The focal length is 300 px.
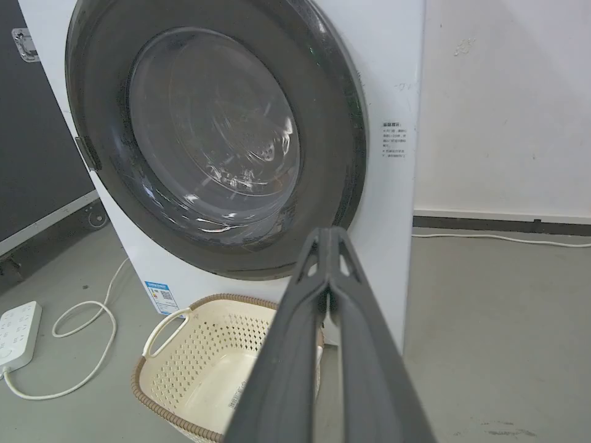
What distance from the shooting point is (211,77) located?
0.449 metres

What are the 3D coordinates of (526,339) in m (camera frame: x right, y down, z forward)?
(0.498, 0.256, 0.604)

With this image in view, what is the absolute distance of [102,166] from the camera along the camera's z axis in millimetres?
544

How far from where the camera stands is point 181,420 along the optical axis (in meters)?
0.435

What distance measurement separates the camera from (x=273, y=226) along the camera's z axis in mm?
484

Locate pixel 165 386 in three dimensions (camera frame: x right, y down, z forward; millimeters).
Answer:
(-239, 304, 570)

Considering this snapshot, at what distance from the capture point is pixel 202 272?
25.68 inches

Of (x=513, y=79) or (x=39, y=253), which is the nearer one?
(x=513, y=79)

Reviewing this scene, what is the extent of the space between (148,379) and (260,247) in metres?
0.302

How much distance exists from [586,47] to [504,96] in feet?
0.658

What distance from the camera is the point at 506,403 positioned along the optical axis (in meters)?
0.509

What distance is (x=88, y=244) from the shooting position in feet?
4.143

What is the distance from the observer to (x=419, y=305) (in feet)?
2.409

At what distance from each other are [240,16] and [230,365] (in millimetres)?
644

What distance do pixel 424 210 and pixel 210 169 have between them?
0.720 metres

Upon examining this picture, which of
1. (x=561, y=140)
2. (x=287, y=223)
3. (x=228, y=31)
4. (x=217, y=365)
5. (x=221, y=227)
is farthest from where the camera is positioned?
(x=561, y=140)

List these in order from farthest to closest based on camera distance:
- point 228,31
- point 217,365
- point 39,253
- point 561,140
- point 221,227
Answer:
point 39,253 → point 561,140 → point 217,365 → point 221,227 → point 228,31

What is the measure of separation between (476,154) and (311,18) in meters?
0.728

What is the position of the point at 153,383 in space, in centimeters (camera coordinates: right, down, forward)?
(-24.7, 28.3, 54.2)

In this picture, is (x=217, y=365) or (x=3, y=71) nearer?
(x=217, y=365)

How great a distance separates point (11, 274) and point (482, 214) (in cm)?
157.8

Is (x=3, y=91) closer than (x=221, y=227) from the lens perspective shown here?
No

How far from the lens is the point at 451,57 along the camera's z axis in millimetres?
741
